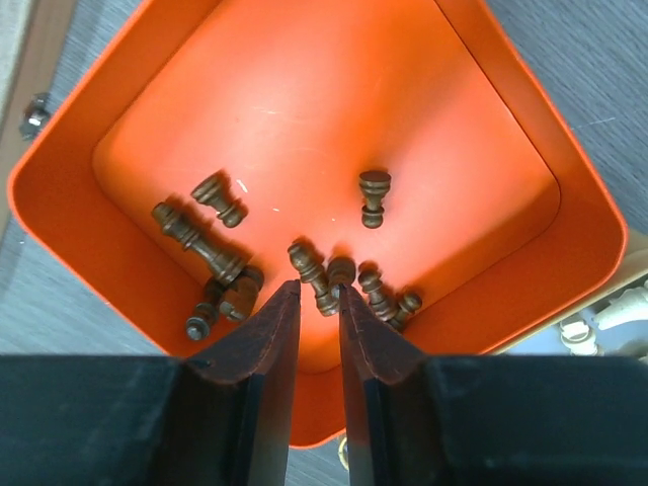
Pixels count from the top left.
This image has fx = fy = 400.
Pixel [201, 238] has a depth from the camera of 21 centimeters.
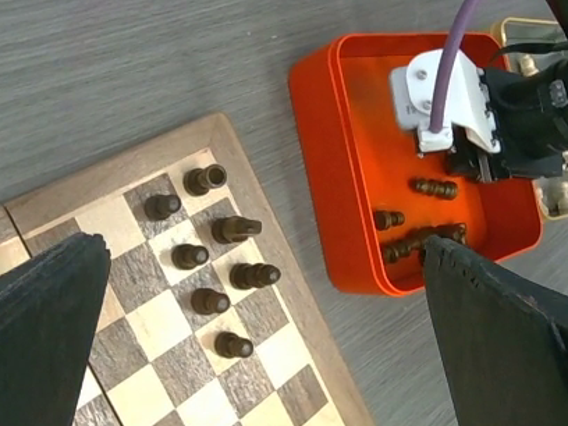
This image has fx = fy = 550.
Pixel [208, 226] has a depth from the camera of 34 centimeters.
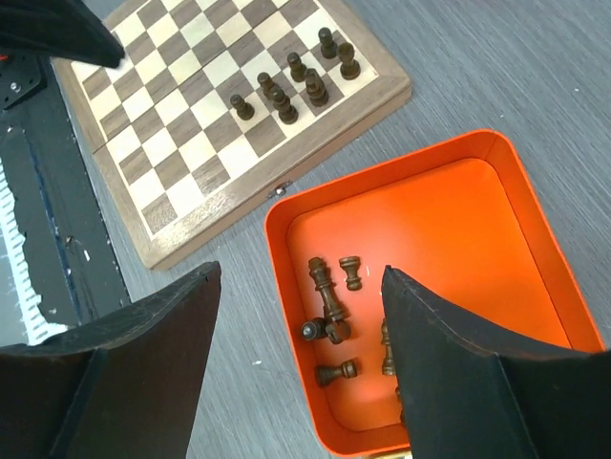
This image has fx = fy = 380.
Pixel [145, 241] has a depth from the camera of 35 centimeters.
